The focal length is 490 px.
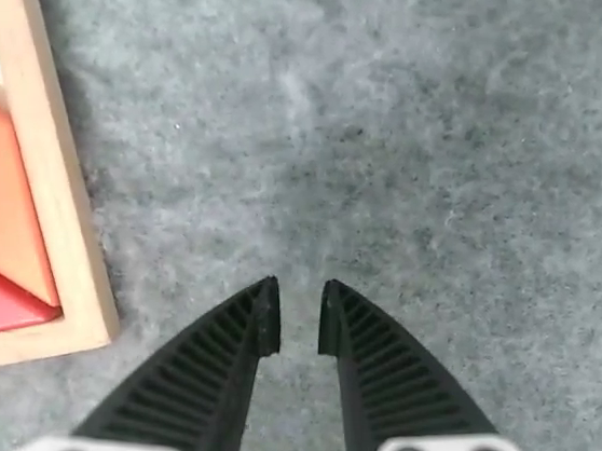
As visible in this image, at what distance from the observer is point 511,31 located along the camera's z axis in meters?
0.127

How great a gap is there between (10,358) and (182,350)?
6.3 cm

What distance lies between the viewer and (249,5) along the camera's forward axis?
0.127m

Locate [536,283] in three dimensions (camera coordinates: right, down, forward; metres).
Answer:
(0.069, 0.017, 0.140)

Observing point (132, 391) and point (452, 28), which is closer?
point (132, 391)

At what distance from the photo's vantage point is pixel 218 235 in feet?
0.449

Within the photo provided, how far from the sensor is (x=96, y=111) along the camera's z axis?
5.23 inches

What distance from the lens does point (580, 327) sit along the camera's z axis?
5.59 inches

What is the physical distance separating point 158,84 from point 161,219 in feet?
0.119

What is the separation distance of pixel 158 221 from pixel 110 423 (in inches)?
2.54

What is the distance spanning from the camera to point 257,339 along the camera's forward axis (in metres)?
0.114

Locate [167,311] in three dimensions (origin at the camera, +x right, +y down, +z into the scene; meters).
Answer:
(-0.038, 0.024, 0.141)

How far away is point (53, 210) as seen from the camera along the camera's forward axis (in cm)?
12.7

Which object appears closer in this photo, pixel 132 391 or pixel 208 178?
pixel 132 391

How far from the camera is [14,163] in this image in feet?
0.409

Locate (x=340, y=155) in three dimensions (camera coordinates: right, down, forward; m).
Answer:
(0.011, -0.019, 0.133)

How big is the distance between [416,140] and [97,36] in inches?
3.51

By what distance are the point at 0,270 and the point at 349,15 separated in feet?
0.367

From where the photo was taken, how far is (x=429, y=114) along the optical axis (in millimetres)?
131

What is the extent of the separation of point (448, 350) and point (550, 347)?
0.031 metres
